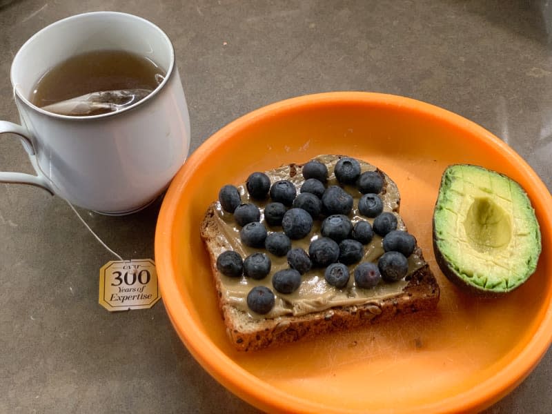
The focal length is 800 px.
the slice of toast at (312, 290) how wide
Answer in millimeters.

108 millimeters

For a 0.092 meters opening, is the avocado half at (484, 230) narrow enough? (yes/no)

yes

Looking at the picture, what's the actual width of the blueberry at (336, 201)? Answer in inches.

0.6 inches

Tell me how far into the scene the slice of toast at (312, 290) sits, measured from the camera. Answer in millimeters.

391 millimeters

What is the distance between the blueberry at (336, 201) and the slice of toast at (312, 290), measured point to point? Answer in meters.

0.049 meters

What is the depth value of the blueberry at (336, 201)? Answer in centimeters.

41.0 centimeters

